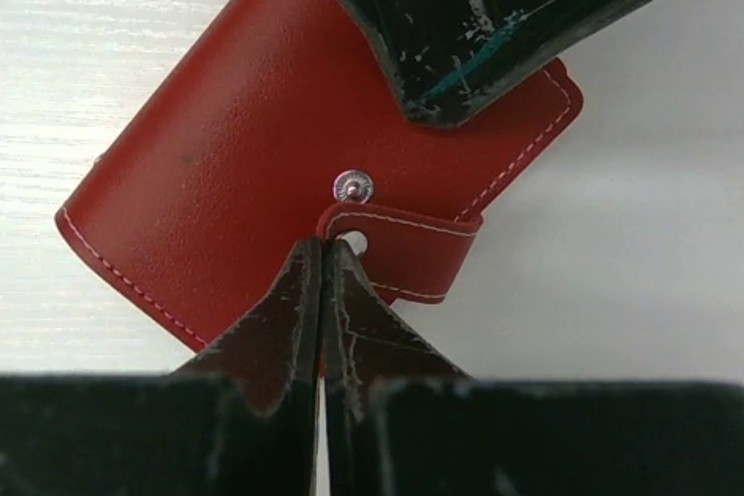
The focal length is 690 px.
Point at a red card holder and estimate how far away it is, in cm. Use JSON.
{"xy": [269, 116], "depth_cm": 14.8}
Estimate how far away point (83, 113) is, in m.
0.17
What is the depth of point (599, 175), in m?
0.18
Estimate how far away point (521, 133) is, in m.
0.15
